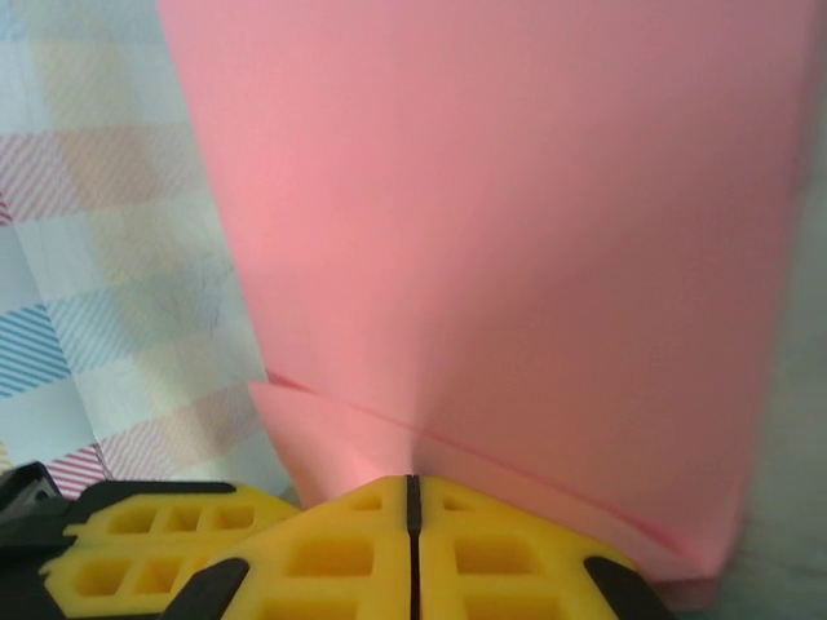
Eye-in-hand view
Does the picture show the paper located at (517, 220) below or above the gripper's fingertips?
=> The paper located at (517, 220) appears above the gripper's fingertips in the picture.
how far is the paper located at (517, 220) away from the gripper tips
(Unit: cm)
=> Close to 5.7cm.
